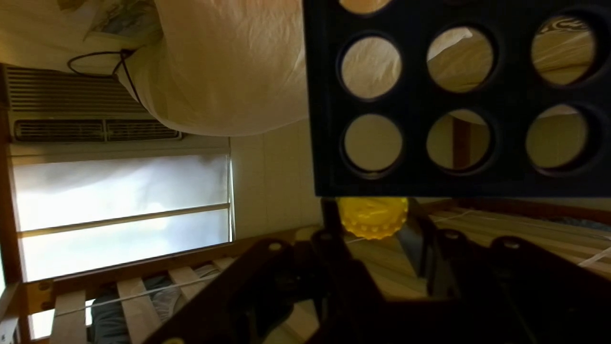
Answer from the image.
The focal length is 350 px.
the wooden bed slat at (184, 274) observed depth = 1088 mm.
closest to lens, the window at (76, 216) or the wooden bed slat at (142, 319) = The wooden bed slat.
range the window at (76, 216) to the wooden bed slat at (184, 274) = 359 mm.
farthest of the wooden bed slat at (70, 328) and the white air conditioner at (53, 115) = The white air conditioner.
